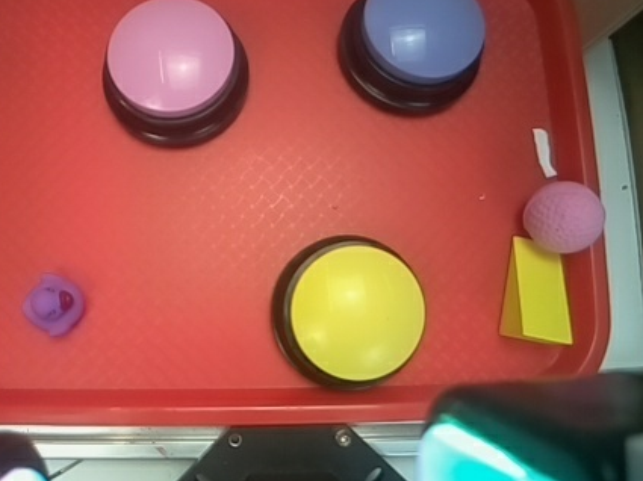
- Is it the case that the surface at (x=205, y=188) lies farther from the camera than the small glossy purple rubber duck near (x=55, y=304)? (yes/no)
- Yes
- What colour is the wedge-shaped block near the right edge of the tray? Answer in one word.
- Yellow
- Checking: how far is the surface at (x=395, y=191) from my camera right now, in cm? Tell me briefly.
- In camera coordinates, the surface at (x=395, y=191) has a depth of 34 cm.
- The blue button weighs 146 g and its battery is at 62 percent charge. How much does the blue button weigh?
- The blue button weighs 146 g.
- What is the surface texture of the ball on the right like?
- Dimpled, like a golf ball
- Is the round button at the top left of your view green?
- No, the round button at the top left is pink.
